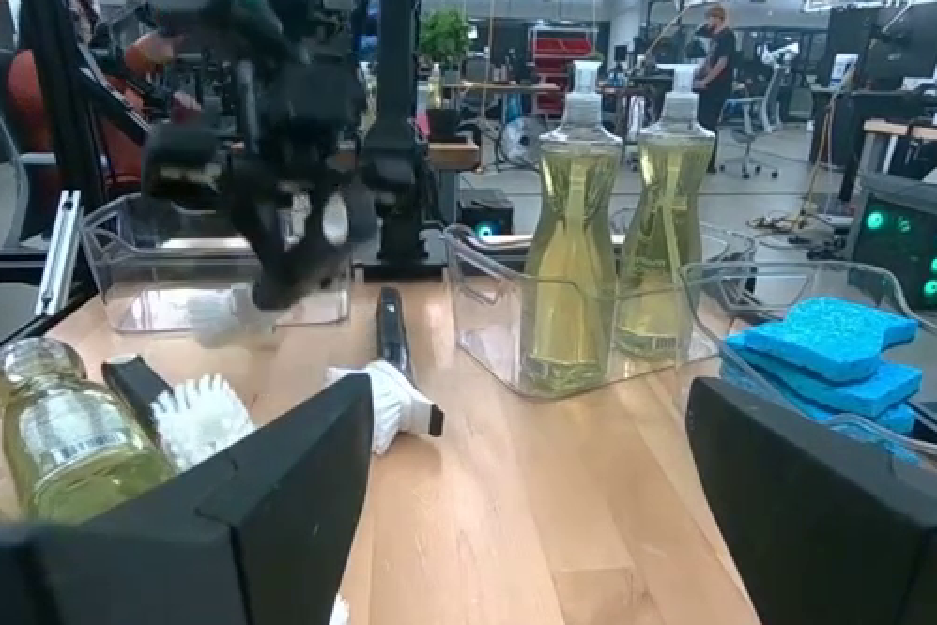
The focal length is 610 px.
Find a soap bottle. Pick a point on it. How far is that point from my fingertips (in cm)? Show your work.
Where the fingertips would meet: pixel (531, 417), depth: about 10.9 cm
Soap bottle: pixel (661, 246), depth: about 52.3 cm
Forward = object depth - fingertip depth = 52.3 - 10.9 = 41.4 cm
Right of the fingertips: about 15.2 cm
Down from the fingertips: about -7.6 cm
Distance = sqrt(forward^2 + right^2 + down^2) = sqrt(41.4^2 + 15.2^2 + (-7.6)^2) = 44.8 cm
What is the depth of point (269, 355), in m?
0.566
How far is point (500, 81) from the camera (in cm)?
399.5
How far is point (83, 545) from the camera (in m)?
0.038
